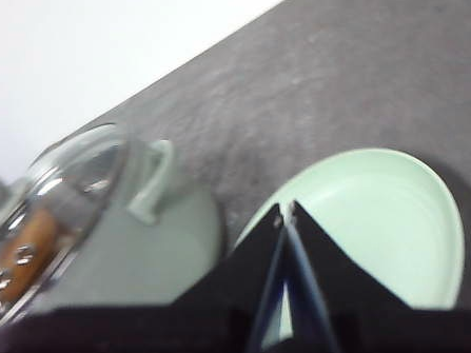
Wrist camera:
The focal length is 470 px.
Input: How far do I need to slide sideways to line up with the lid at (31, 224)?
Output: Relative to the jaws, the side-to-side position of the lid at (31, 224) is 19.1 cm left.
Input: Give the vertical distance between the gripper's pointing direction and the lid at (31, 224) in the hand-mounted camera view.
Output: The vertical component of the lid at (31, 224)'s offset from the gripper axis, in the wrist image, is 12.8 cm down.
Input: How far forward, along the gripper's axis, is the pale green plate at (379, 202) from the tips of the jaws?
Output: The approach depth from the fingertips to the pale green plate at (379, 202) is about 19.8 cm.
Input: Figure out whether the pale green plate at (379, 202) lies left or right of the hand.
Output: Relative to the gripper, the pale green plate at (379, 202) is on the right.
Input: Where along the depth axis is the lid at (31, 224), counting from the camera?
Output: The lid at (31, 224) has a depth from the camera of 35.8 cm.
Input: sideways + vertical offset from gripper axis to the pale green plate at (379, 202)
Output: To line the gripper up with the pale green plate at (379, 202) in its own frame, it should move 7.1 cm right and 11.4 cm down.
